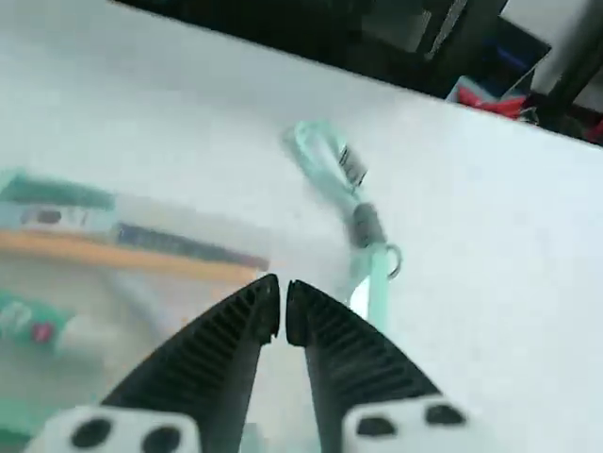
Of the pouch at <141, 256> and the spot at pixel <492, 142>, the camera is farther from the spot at pixel <492, 142>.
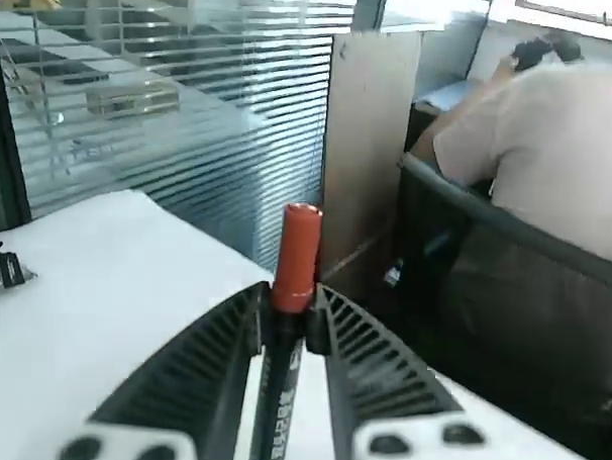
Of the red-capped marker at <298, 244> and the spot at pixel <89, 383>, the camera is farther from the spot at pixel <89, 383>.
